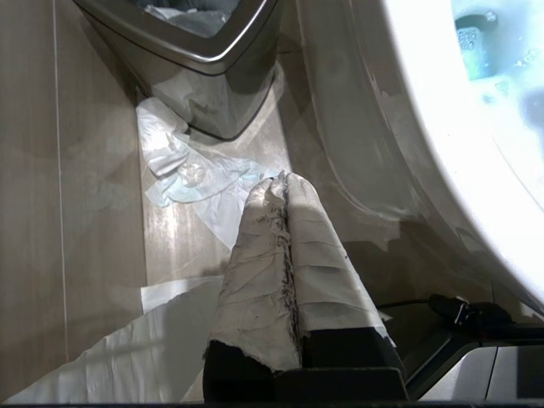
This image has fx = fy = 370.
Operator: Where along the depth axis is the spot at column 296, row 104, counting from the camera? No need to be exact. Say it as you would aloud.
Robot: Seventy-three centimetres.
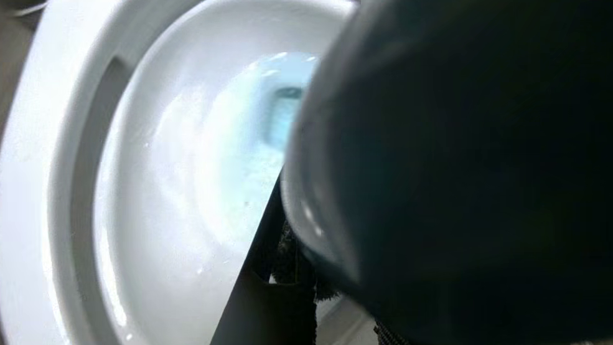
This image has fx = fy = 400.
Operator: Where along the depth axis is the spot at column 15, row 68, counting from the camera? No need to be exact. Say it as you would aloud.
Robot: Sixty-eight centimetres.
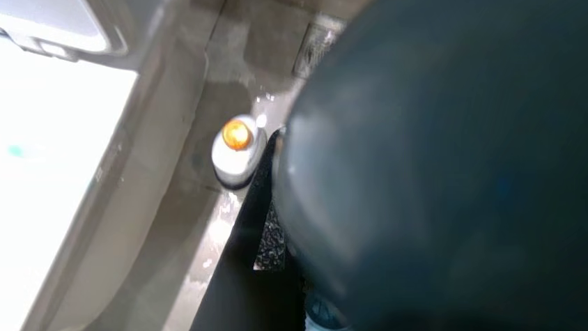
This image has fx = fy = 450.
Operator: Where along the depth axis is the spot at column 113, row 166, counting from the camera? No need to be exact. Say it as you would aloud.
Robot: Thirty-six centimetres.
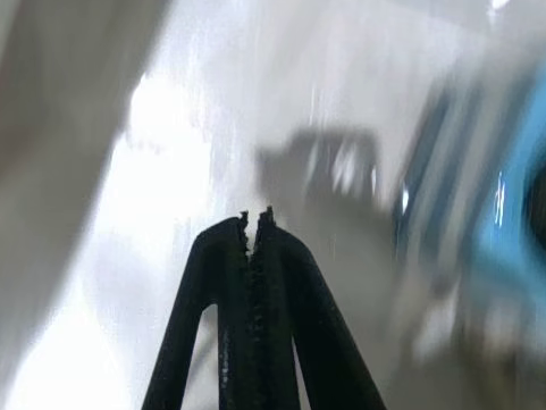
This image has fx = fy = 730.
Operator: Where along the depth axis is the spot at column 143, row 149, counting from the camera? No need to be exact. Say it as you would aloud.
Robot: Forty-four centimetres.
